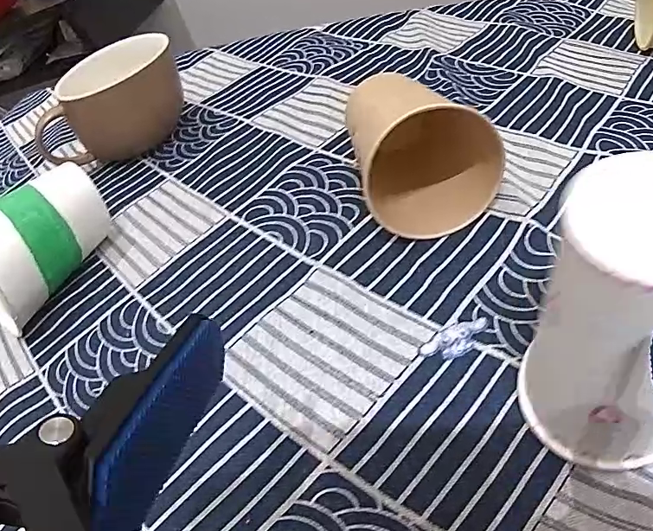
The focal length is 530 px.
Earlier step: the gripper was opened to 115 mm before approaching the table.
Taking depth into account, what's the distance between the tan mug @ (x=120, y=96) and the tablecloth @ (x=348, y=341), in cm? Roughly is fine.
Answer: It's about 24 cm.
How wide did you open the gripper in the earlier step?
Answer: I opened the gripper to 115 mm.
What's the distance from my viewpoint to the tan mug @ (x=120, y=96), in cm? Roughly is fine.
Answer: The depth is 34 cm.
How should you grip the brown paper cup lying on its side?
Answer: Grip it gently so its thin wall doesn't get crushed.
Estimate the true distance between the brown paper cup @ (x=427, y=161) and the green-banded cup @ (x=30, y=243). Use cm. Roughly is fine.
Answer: ~23 cm
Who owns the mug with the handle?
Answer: Can't tell from the photo.
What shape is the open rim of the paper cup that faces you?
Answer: The rim is round.
